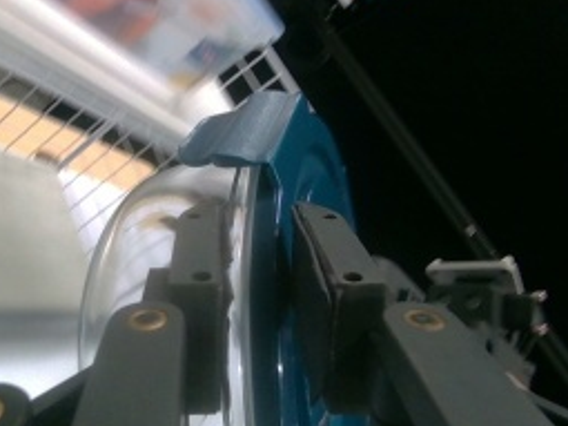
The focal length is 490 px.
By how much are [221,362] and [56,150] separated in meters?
0.44

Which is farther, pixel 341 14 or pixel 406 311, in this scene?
pixel 341 14

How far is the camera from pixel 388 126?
52.73 inches

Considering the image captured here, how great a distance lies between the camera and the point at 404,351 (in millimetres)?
68

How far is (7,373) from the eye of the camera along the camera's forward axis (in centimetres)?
30.2

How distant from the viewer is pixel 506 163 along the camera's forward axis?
1.26 meters

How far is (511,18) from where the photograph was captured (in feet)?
4.17

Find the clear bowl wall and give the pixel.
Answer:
(123, 248)

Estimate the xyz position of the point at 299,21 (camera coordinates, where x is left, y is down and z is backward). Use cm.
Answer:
(-4.0, -55.7, -142.7)

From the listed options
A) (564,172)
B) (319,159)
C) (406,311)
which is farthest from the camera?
(564,172)

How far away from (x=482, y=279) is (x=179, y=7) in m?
0.23

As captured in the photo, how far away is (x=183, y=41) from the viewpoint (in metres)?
0.22

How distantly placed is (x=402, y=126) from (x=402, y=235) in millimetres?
289

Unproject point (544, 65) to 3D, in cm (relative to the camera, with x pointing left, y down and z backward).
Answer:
(-60.8, -34.8, -124.2)

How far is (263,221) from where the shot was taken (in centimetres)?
10.1

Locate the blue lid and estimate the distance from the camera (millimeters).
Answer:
[312, 170], 169 millimeters

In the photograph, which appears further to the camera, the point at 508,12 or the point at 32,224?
the point at 508,12

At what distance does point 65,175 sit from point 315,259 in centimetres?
44.6

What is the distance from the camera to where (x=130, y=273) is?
160mm
